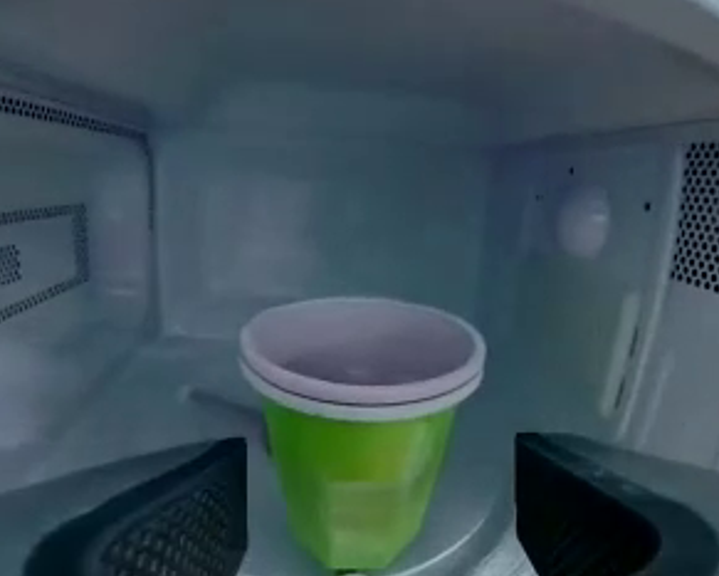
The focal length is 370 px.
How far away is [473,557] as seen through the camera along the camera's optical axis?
14.2 cm

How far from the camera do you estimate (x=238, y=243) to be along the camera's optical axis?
337 millimetres

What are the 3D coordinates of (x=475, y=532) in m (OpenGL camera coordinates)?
(0.052, -0.114, -0.152)

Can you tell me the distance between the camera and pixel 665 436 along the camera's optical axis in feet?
0.418

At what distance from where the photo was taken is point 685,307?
0.400ft

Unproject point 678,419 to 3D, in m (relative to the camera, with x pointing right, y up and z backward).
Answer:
(0.132, -0.057, -0.123)

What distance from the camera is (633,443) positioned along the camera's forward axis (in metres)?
0.144

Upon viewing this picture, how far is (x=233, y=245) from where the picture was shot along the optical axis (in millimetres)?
338

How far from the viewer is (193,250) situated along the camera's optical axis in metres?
0.335

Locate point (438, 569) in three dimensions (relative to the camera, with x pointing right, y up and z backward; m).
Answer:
(0.031, -0.119, -0.136)

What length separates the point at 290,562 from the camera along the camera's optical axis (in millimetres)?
140

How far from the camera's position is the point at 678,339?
0.125 m
